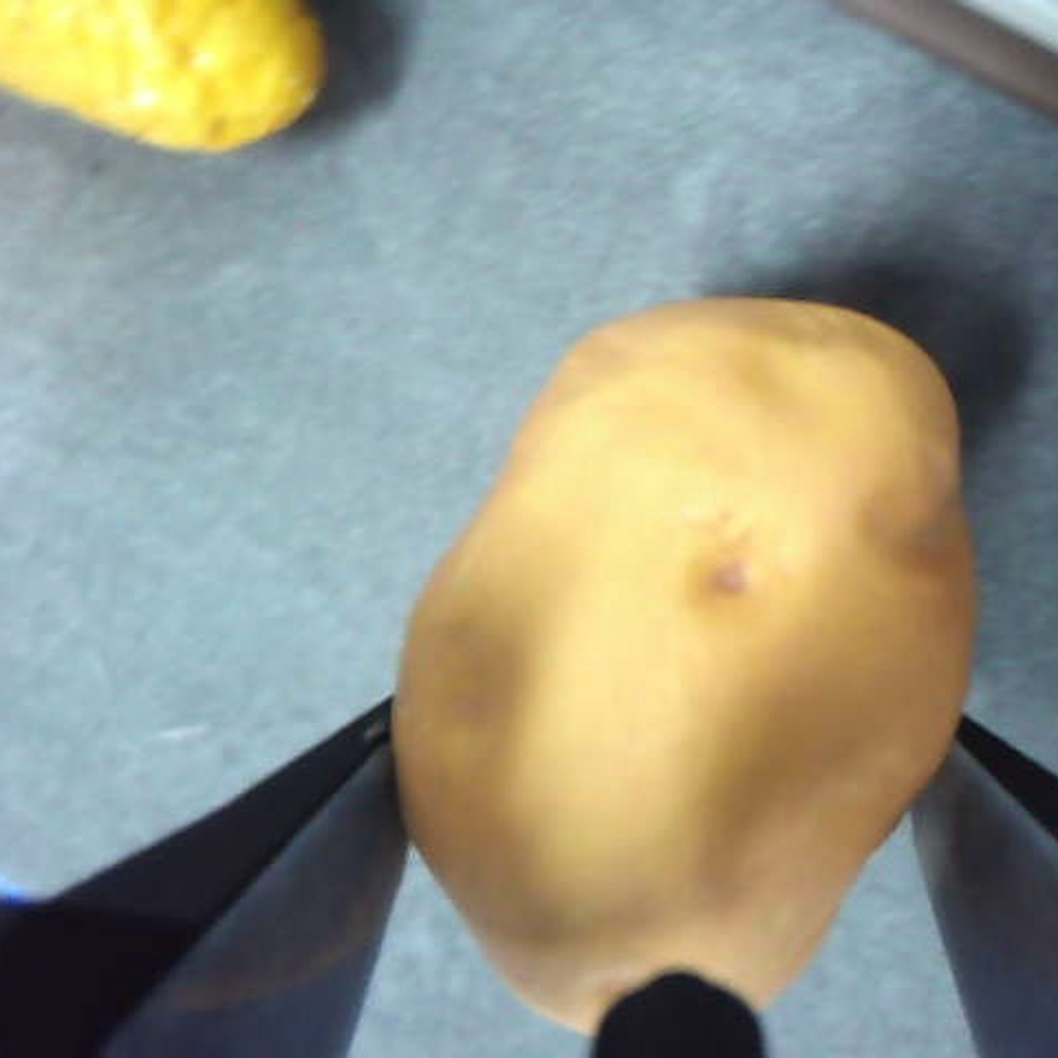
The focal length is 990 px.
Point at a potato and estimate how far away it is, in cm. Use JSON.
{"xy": [682, 684], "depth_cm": 8.6}
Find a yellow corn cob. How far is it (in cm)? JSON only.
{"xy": [188, 76], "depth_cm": 13.1}
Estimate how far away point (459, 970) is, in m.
0.163
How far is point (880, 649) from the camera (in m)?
0.092
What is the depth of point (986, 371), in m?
0.144
